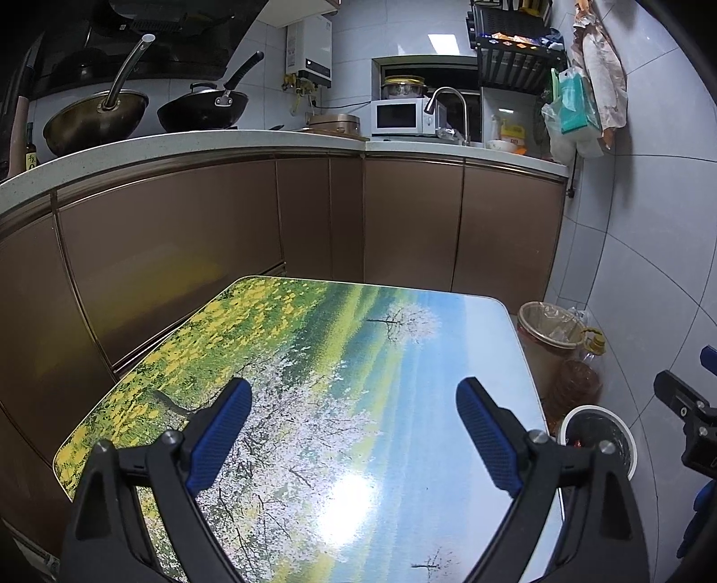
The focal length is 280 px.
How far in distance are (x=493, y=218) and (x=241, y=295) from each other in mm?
1000

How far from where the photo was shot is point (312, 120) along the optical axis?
55.18 inches

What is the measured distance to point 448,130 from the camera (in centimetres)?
127.1

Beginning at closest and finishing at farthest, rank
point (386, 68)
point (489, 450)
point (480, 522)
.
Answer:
point (489, 450)
point (480, 522)
point (386, 68)

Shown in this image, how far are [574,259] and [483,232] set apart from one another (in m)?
0.414

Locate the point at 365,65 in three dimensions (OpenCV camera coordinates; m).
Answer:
(0.072, -1.554, 1.310)

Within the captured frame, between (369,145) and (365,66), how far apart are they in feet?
2.884

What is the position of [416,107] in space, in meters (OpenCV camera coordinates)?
(0.370, -1.157, 1.312)

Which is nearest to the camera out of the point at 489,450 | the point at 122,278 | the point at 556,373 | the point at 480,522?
the point at 489,450

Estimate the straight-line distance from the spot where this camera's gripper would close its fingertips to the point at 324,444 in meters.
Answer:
0.164

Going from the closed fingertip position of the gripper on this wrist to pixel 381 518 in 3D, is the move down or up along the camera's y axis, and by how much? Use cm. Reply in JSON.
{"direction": "down", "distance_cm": 14.8}

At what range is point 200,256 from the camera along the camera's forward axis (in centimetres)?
52.1

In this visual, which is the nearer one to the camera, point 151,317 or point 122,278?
point 122,278

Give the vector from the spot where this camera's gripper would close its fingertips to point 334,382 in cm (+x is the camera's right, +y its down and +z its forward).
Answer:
(-2.4, 6.4, 20.0)

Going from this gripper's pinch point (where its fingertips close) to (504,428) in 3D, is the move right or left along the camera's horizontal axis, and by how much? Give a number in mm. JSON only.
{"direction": "right", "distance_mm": 46}

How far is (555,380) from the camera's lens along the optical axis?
0.672m

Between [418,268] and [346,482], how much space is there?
3.752 feet

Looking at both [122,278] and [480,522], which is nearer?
[480,522]

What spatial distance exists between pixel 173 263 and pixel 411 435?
0.514 metres

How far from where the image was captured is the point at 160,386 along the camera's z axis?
0.303 m

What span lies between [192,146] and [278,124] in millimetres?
1143

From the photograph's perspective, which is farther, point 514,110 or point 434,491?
point 514,110

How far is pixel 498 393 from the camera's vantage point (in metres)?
0.298

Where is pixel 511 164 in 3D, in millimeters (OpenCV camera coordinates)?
(623, -548, 870)

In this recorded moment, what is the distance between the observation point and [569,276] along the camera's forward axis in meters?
0.811

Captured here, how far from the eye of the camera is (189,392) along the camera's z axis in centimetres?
30.1

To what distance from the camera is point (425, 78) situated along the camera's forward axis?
1.400 meters
